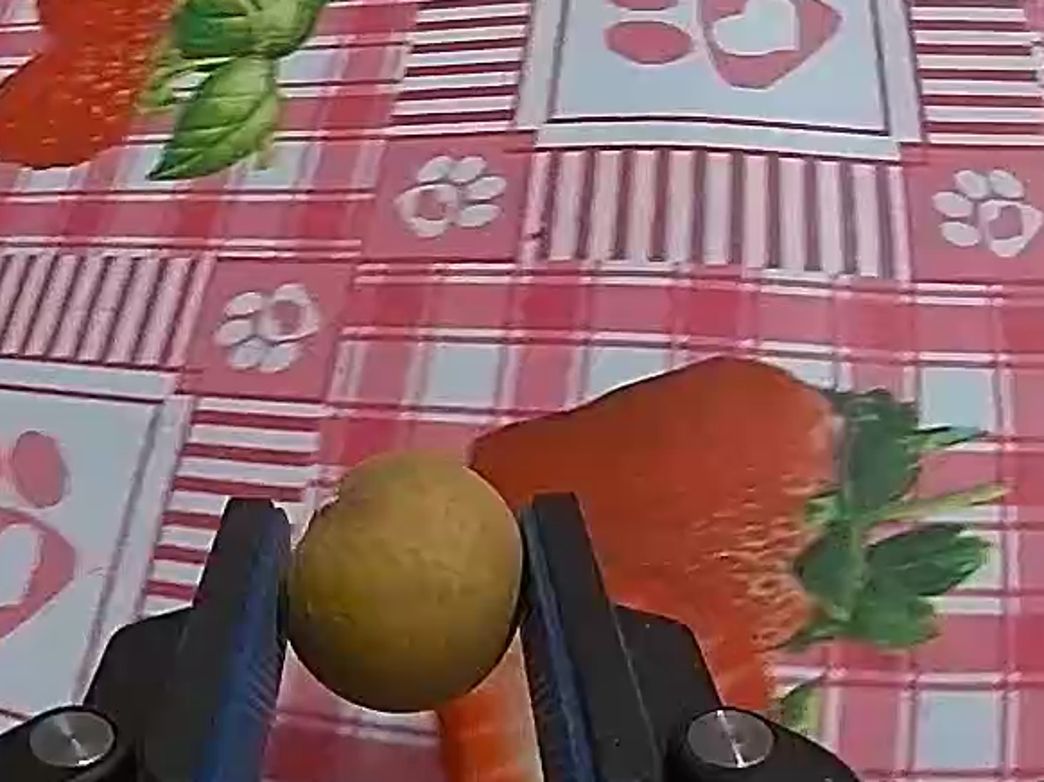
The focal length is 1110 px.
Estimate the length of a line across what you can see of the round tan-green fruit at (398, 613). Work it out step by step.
True span: about 2.6 cm
Edge pixels: (383, 713), (425, 449)
Span in the image = sqrt((425 - 383)^2 + (713 - 449)^2) = 267 px
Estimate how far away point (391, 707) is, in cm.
10.1
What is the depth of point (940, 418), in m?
0.155
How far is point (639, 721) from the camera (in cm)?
7.7
